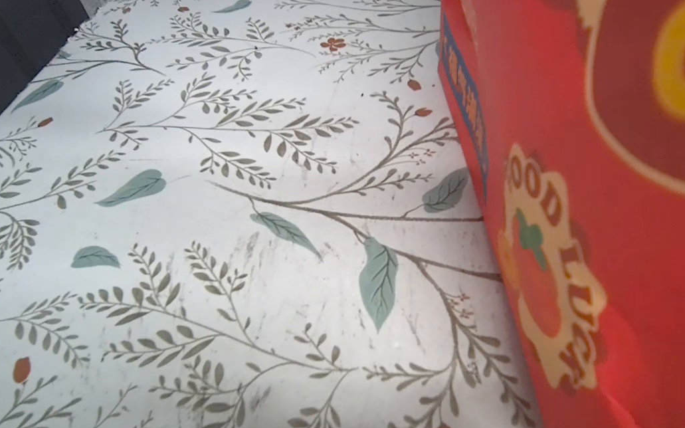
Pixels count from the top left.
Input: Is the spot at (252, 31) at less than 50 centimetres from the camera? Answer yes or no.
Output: Yes.
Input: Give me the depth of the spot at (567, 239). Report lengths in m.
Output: Its depth is about 0.092 metres.
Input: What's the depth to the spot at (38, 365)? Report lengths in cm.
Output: 17.1 centimetres, roughly.
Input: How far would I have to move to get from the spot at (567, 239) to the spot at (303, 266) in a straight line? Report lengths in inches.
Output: 4.4 inches
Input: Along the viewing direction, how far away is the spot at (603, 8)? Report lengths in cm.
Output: Depth: 7.1 centimetres.
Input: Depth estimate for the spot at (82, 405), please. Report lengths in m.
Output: Estimated at 0.159 metres.
